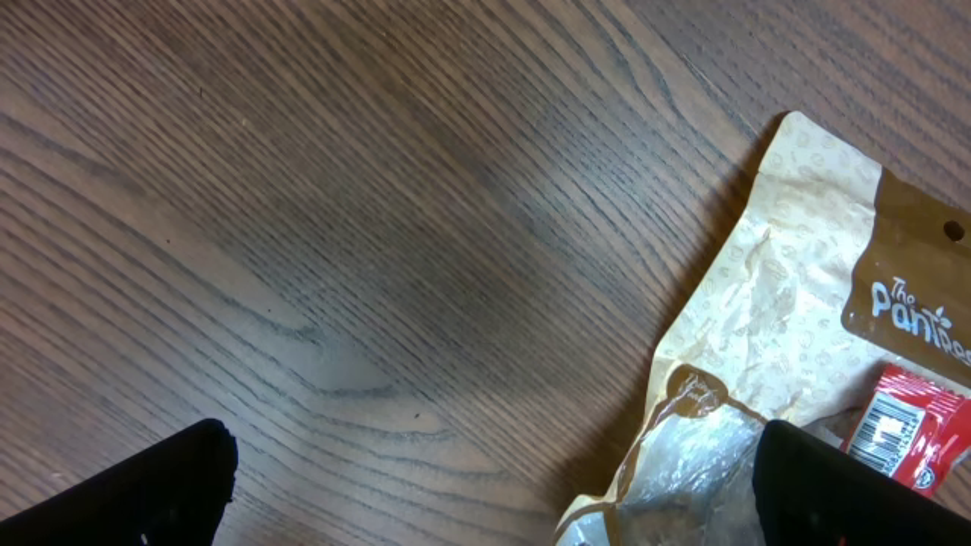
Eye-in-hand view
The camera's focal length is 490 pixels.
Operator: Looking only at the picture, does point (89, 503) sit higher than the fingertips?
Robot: no
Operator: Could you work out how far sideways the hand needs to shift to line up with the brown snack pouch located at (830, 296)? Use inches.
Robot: right 5.4
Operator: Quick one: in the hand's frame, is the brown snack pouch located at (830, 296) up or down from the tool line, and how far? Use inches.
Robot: down 0.8
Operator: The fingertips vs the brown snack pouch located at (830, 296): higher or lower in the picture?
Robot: lower
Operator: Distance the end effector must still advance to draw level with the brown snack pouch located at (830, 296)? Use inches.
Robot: 3.9
